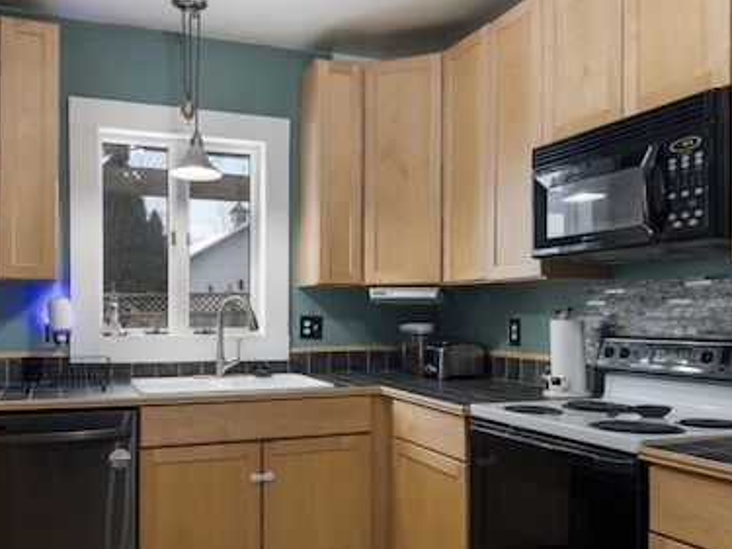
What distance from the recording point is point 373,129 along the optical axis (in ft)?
10.5

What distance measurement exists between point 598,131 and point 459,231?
861 millimetres

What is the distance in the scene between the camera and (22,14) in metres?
2.99

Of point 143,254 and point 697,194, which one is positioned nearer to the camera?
point 697,194

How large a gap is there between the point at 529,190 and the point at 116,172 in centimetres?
184

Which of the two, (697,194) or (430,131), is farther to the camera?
(430,131)

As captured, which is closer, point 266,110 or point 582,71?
point 582,71

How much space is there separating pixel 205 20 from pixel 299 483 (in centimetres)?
204

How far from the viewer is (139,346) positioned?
3.05m

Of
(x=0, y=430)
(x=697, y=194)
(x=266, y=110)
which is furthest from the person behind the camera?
(x=266, y=110)

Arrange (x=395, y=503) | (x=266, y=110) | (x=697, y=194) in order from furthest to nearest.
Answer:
(x=266, y=110) → (x=395, y=503) → (x=697, y=194)

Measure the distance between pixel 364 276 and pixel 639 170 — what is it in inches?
55.0

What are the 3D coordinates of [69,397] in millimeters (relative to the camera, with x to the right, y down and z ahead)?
(-1088, 451, 2466)

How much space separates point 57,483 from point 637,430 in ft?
6.25

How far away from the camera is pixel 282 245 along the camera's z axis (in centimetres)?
338

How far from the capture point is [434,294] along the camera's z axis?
3.15 metres

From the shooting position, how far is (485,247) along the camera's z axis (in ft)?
9.18

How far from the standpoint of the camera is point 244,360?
3.28m

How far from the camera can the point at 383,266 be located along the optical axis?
3.16m

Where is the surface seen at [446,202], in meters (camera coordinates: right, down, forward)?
(0.34, -0.31, 3.10)

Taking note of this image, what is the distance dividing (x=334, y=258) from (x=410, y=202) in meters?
0.42

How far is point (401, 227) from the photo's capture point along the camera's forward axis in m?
3.16

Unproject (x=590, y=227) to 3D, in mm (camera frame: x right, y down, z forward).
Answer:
(692, -141, 2232)
